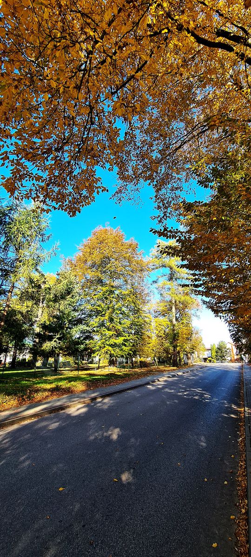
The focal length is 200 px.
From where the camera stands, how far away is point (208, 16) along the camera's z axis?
2.79 metres

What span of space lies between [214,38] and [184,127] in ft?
5.70

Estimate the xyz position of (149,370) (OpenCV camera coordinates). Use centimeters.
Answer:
(247, 935, 2042)

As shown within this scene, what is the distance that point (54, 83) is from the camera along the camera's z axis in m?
2.12

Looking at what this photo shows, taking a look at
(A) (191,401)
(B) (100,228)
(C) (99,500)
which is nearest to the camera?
(C) (99,500)

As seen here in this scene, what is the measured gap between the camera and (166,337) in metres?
22.6

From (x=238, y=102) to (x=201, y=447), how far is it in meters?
6.92

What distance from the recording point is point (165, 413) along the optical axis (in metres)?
6.55

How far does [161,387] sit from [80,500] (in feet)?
31.1

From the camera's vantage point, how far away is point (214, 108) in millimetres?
3967

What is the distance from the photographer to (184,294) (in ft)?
76.0

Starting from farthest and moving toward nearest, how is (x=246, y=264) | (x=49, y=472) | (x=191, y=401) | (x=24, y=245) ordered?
(x=24, y=245) > (x=191, y=401) > (x=246, y=264) > (x=49, y=472)

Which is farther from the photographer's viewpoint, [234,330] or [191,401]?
[234,330]

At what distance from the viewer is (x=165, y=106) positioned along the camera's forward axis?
13.5 feet

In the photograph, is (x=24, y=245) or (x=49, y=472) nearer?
(x=49, y=472)

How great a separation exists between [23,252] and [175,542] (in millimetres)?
12966

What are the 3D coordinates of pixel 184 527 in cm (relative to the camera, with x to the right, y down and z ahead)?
(69, 295, 239)

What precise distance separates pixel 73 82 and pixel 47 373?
805 inches

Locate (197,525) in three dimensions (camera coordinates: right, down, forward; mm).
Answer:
(867, 2981, 2439)

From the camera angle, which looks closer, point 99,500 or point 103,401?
point 99,500

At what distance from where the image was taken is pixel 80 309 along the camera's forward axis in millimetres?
18703

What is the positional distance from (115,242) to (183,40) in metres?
15.8

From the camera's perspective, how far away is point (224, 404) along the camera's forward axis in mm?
8133
